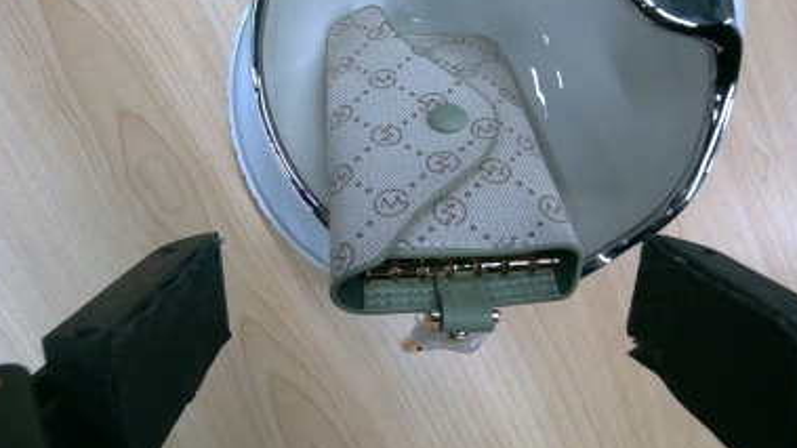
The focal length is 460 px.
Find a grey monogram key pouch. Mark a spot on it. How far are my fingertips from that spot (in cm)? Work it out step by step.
Where the fingertips would meet: pixel (424, 257), depth ~ 11.2 cm
Grey monogram key pouch: pixel (455, 242), depth ~ 10.8 cm
Ahead = object depth - fingertip depth = 10.8 - 11.2 = -0.4 cm
Right of the fingertips ~ 0.7 cm
Down from the fingertips ~ -0.4 cm
Total distance = sqrt(ahead**2 + right**2 + down**2) = sqrt((-0.4)**2 + 0.7**2 + (-0.4)**2) = 0.9 cm
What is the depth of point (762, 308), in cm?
6.5
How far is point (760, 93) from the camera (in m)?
0.25
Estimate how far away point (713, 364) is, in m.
0.07
